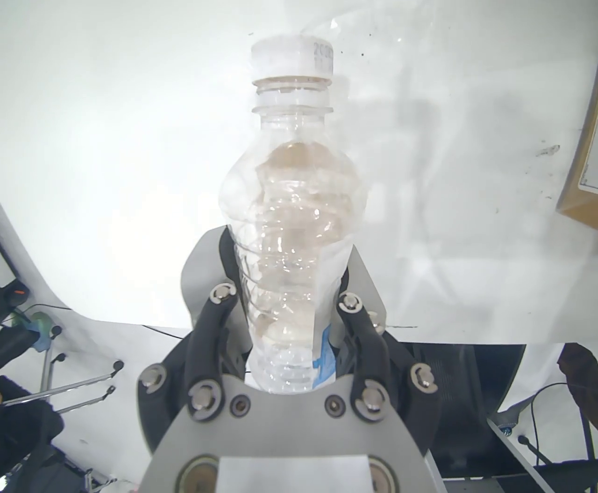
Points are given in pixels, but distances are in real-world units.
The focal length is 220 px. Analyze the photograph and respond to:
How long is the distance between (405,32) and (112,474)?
424.2 centimetres

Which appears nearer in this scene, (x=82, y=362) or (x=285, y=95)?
(x=285, y=95)

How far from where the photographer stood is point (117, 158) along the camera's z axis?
15.2 cm

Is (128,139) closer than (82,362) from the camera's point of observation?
Yes

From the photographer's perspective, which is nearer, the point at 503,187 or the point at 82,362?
the point at 503,187

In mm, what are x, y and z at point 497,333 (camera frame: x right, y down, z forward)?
(164, 67, 167)

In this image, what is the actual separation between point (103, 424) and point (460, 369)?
9.455ft

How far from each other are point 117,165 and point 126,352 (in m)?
1.717

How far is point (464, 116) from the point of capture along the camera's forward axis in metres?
0.111

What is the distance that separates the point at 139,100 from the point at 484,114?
0.198 meters

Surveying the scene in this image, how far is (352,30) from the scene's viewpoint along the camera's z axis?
4.06 inches

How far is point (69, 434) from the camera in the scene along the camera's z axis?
2.169 m

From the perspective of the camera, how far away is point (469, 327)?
0.554 feet

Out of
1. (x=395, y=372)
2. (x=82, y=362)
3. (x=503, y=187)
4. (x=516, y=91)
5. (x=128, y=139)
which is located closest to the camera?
(x=395, y=372)

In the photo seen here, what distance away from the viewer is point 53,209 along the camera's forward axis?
0.182 meters

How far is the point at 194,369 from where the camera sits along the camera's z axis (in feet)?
0.213

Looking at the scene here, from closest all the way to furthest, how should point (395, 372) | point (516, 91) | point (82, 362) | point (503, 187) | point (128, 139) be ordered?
point (395, 372) < point (516, 91) < point (503, 187) < point (128, 139) < point (82, 362)

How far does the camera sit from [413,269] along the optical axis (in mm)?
155

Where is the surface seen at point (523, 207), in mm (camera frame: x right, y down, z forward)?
(139, -25, 125)

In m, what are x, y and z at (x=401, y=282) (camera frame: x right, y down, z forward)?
(0.081, 0.025, 0.162)

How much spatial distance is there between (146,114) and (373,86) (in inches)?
5.36

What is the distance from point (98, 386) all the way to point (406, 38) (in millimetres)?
2460

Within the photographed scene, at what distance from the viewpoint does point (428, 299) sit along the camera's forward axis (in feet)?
0.538
